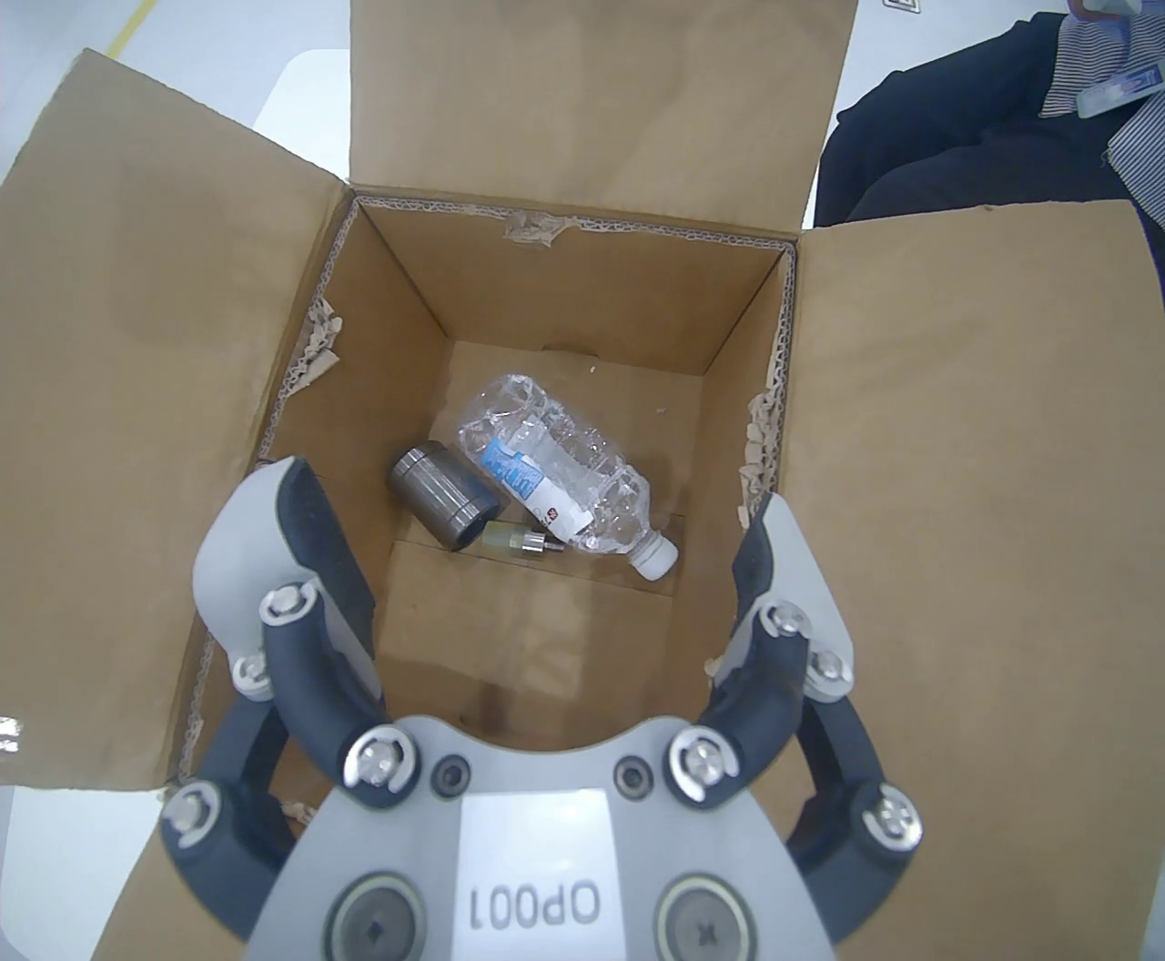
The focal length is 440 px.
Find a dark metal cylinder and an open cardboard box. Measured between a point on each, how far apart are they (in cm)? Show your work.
Dark metal cylinder: pixel (446, 503), depth: about 30.5 cm
Open cardboard box: pixel (583, 111), depth: about 19.3 cm
Difference across the image: about 20.7 cm
Depth difference = 30.5 - 19.3 = 11.2 cm
Distance = sqrt(difference across the image^2 + depth difference^2) = sqrt(20.7^2 + 11.2^2) = 23.5 cm
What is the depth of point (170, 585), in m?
0.177
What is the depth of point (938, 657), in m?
0.132
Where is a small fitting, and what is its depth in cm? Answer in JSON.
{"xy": [522, 541], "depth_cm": 32.6}
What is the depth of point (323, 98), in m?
0.458
